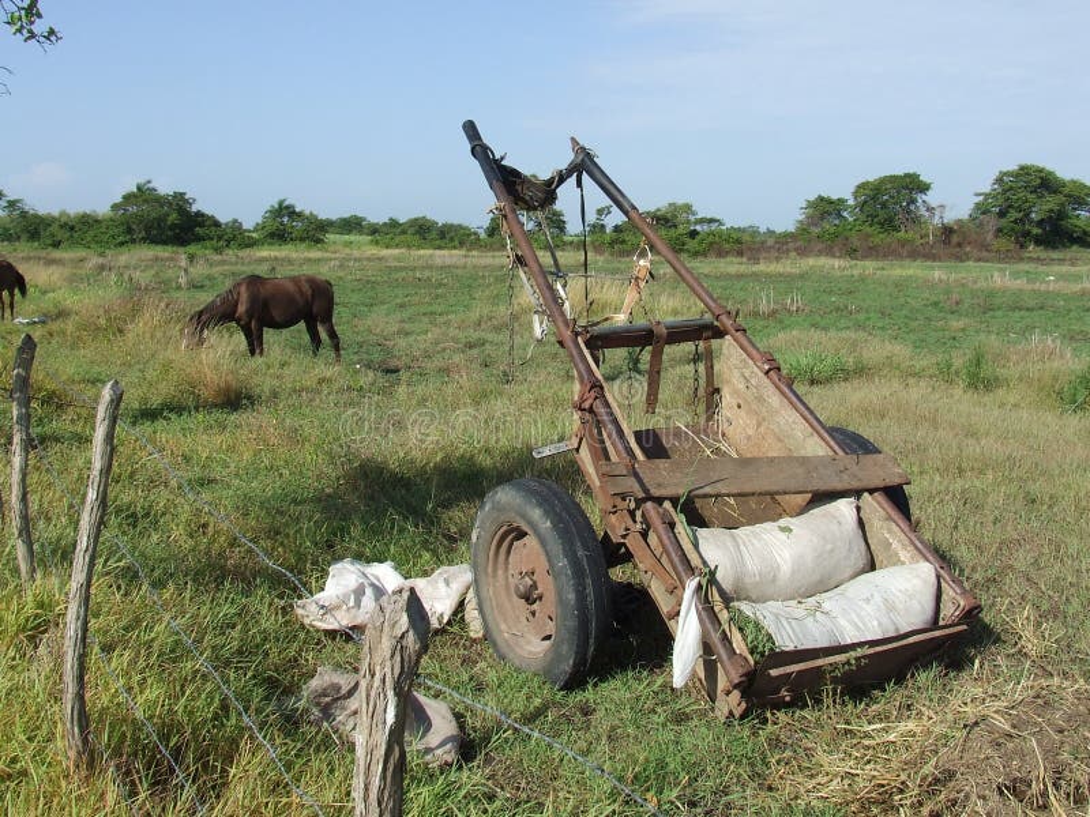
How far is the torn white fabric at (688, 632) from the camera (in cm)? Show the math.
Edge pixels: (696, 576), (682, 688)
Real size ~ 37.5 cm
Size in the image = sqrt((696 - 682)**2 + (688 - 576)**2) = 113 px
Focal length ~ 860 px
Distance = focal length * real size / size in the image = 860 * 37.5 / 113 = 285.4 cm
